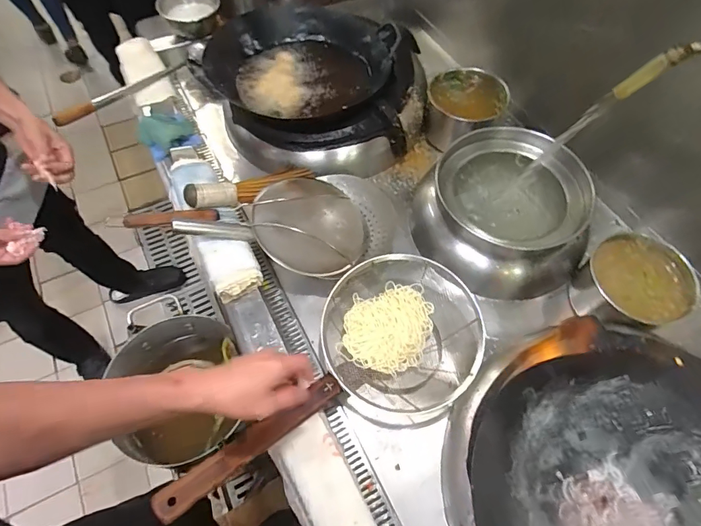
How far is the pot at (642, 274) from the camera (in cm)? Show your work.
Opposite edges: (567, 284), (700, 284)
Real span ≈ 27.2 cm
Apparent span = 700 - 567 = 133 px
Focal length ≈ 420 px
Depth = focal length × real span / apparent span = 420 × 27.2 / 133 = 85.9 cm
